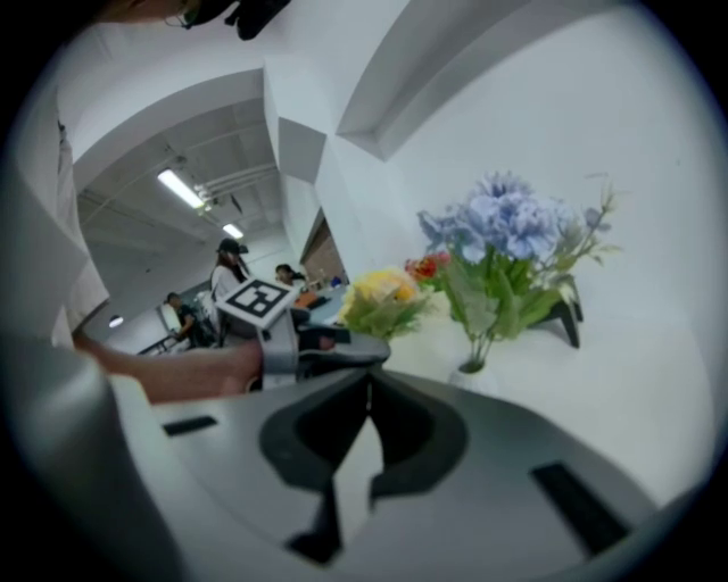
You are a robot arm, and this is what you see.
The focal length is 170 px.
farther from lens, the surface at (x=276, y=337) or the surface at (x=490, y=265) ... the surface at (x=276, y=337)
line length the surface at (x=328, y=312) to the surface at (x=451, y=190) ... 935 millimetres
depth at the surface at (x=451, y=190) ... 416 millimetres
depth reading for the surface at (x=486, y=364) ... 145 millimetres
